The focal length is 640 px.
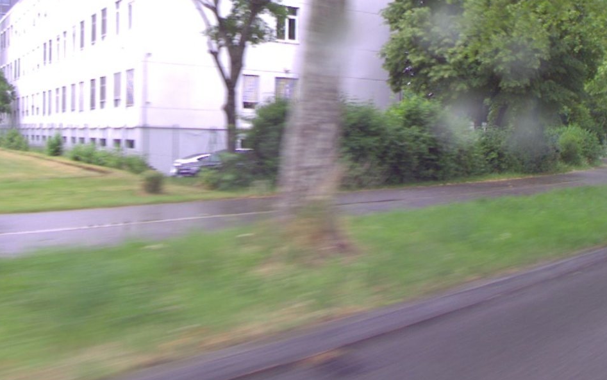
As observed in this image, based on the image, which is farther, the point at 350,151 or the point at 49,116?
the point at 49,116

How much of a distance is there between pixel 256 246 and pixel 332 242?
95cm

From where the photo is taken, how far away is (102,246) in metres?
7.77

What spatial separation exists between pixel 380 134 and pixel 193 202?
28.9 ft

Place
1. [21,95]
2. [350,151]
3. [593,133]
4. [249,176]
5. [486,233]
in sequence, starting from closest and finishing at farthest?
[486,233]
[249,176]
[350,151]
[593,133]
[21,95]

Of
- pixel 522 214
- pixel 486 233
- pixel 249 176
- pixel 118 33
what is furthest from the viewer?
pixel 118 33

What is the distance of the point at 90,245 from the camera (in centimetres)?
783

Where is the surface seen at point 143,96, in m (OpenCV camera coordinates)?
(-8.00, -4.49, 31.11)

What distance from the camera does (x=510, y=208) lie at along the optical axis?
13492 millimetres

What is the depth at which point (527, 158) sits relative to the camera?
3283 centimetres

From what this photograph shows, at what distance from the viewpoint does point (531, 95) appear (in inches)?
1227

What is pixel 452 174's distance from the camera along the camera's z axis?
24994 millimetres

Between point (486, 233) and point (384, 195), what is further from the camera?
point (384, 195)

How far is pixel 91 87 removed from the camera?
38885 millimetres

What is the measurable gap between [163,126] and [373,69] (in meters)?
14.1

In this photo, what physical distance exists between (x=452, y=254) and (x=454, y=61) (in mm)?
24415

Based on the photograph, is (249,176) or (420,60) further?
(420,60)

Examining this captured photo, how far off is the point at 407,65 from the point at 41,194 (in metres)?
24.2

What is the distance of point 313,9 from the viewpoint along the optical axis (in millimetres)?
7709

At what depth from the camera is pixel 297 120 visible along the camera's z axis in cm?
792

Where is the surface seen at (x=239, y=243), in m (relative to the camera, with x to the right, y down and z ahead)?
(-0.79, 0.63, 7.82)

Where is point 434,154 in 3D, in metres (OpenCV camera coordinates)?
(4.52, -1.21, 22.81)

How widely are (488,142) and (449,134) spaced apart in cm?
655
